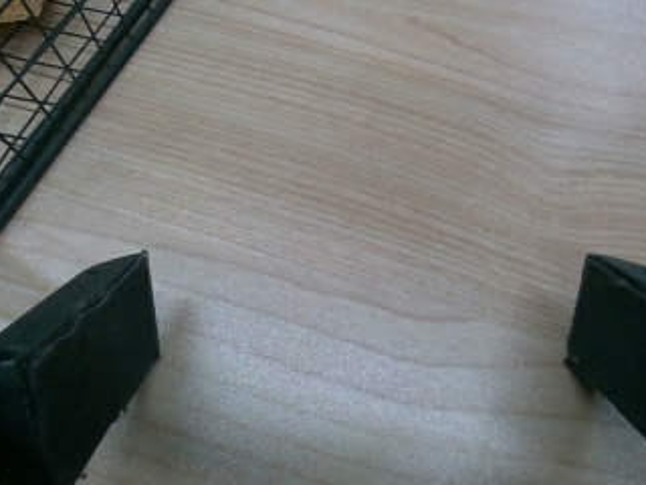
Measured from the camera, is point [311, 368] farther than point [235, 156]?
No.
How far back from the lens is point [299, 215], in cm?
11.2cm.
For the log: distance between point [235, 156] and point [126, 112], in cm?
3.7cm.
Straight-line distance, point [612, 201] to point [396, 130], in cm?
5.9cm.
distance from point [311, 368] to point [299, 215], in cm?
3.8cm.
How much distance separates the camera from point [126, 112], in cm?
12.6cm.
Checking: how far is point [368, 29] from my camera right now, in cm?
14.1cm.
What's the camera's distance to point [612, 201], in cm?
11.3cm.
